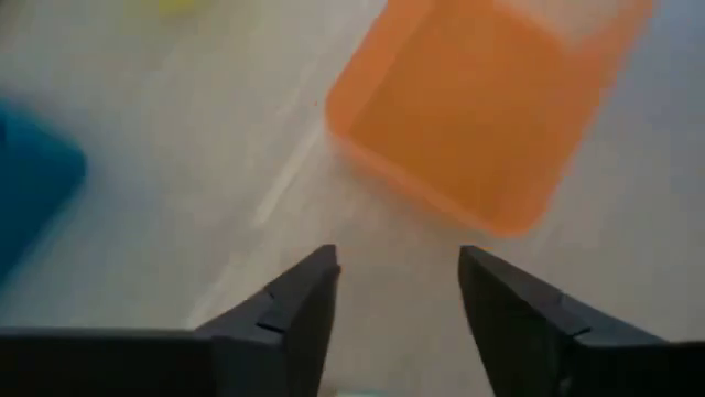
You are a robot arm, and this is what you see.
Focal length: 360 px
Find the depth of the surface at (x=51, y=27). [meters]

Close to 0.249 meters.

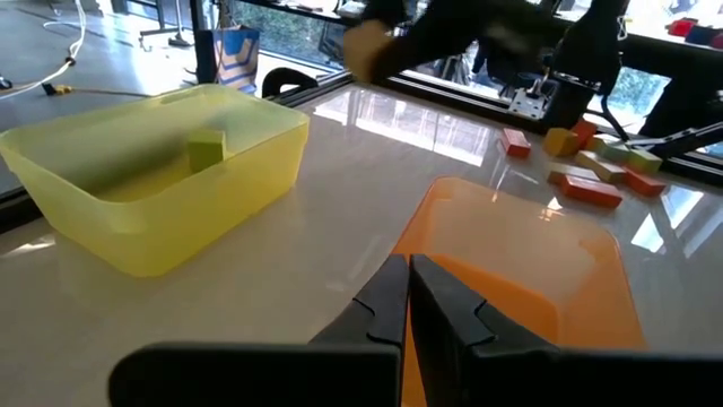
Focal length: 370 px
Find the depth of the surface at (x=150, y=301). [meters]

Close to 0.226 meters.

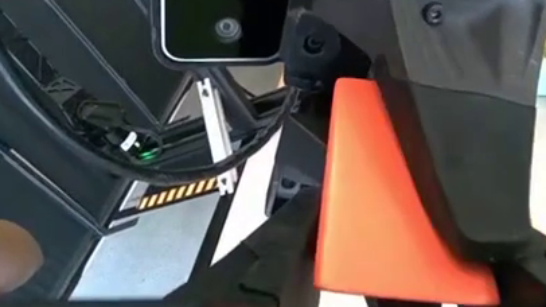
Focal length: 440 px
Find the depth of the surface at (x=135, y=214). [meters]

Close to 0.639 meters.

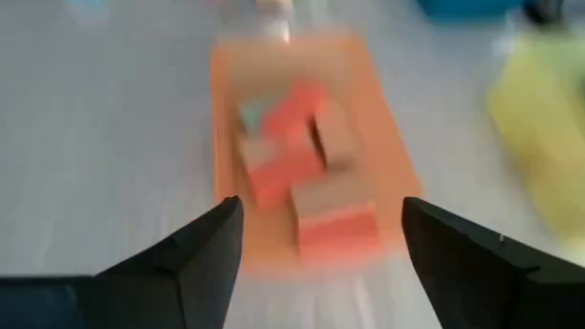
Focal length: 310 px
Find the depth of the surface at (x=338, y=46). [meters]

Close to 0.269 meters.

